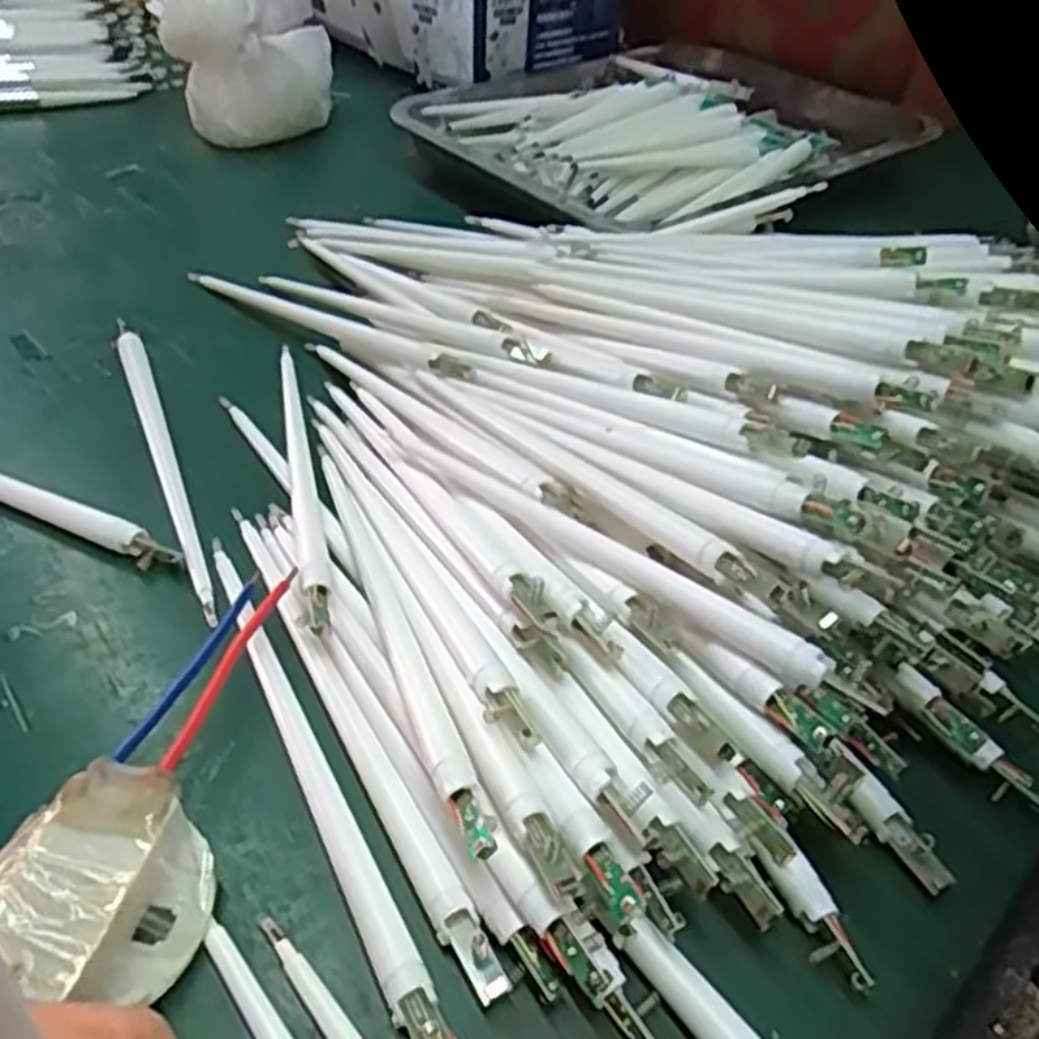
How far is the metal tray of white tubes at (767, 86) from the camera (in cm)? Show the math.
Edge pixels: (390, 110), (940, 134)
Real span ≈ 39.2 cm
Span in the image = √((940 - 390)² + (134 - 110)²) = 551 px
Focal length ≈ 890 px
Distance = focal length × real span / span in the image = 890 × 39.2 / 551 = 63.3 cm
